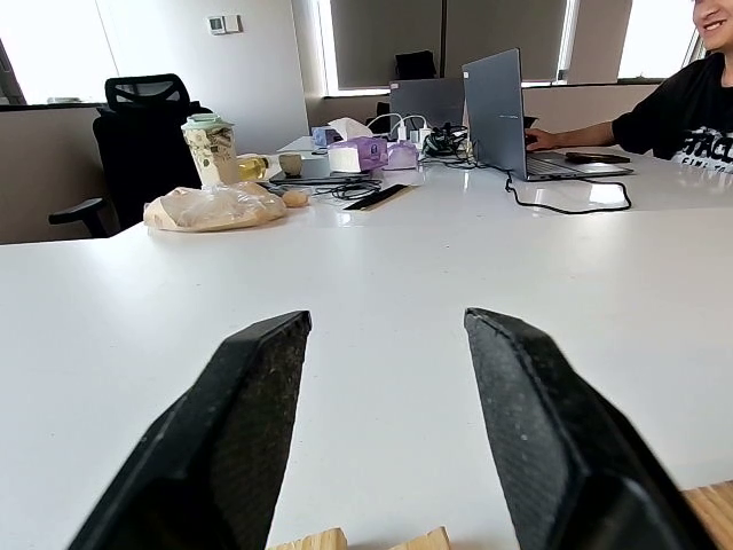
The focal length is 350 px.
Estimate how far from the lens the cup seen at (212,139) is. A rough figure will do.
Around 63 centimetres.
I want the depth gap: how far behind the spot at (116,401) is the spot at (399,182)? A rough figure will do.
Around 62 centimetres.
Need to know if the spot at (239,352) is further from the camera than the spot at (692,120). True or false?
False.
Say which is more distant from the camera: the spot at (577,235) or the spot at (385,433).
The spot at (577,235).
What's the distance from my viewpoint to the spot at (361,149)? A rough figure will do.
Around 87 centimetres.
Please estimate how far the spot at (385,433) lies from the cup seen at (212,139). A rough figure will do.
Around 64 centimetres.
Using depth, how far is the spot at (399,182) from the spot at (361,149)? A rough figure will do.
Around 13 centimetres.
What distance separates the spot at (116,401) from the spot at (692,120)? A rough figure will do.
Around 131 centimetres.
